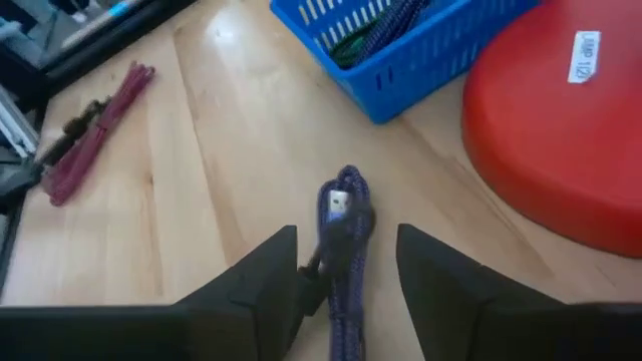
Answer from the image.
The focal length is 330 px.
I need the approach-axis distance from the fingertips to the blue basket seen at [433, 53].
around 94 millimetres
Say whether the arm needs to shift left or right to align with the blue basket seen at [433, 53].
right
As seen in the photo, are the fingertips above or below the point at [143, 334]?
above
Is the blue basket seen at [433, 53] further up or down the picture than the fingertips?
up
